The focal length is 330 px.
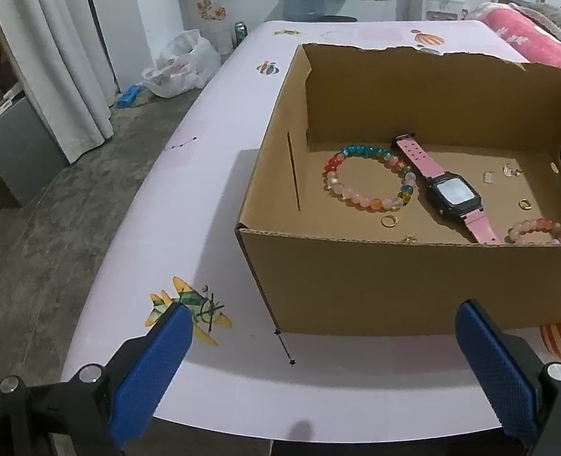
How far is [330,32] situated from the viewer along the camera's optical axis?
59.7 centimetres

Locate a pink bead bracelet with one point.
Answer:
(536,232)

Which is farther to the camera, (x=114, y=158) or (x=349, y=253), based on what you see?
(x=114, y=158)

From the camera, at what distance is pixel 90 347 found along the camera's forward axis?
226mm

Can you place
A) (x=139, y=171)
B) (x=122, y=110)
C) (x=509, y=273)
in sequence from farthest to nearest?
(x=122, y=110) > (x=139, y=171) > (x=509, y=273)

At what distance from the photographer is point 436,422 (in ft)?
0.537

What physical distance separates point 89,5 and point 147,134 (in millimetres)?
861

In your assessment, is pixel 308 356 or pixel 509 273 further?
pixel 308 356

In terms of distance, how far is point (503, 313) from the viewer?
0.540ft

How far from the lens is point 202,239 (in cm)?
27.9

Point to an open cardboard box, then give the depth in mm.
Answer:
(431, 286), 147 mm

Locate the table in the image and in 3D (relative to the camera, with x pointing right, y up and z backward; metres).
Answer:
[225,173], at (-0.056, 0.055, -0.332)

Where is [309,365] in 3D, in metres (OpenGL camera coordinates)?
(0.017, -0.090, -0.203)

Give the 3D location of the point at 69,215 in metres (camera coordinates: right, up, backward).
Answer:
(-0.787, 0.035, -1.050)

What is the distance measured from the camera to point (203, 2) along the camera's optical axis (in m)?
1.551

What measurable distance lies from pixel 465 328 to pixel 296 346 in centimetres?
13.8

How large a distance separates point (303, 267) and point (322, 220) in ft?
0.444

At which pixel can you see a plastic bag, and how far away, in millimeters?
[182,64], 1447 millimeters

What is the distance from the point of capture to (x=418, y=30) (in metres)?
0.578

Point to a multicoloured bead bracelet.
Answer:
(369,186)

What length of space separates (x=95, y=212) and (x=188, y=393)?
3.403ft

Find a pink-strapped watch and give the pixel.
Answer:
(453, 193)

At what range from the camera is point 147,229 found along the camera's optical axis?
0.969 feet
